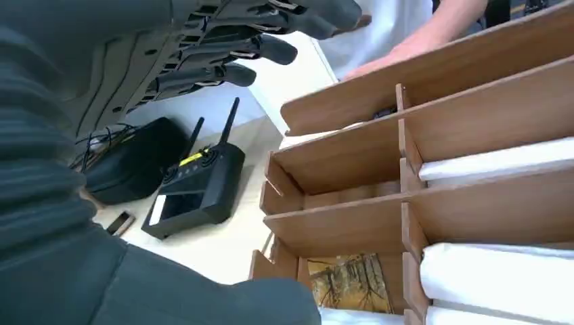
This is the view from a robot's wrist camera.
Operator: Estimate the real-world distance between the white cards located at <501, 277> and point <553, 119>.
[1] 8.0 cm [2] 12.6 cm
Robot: 1
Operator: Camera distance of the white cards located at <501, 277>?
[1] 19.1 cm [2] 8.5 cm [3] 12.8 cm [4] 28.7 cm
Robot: 3
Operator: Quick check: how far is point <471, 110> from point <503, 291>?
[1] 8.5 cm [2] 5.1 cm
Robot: 1
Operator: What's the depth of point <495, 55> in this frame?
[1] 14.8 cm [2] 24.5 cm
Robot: 1
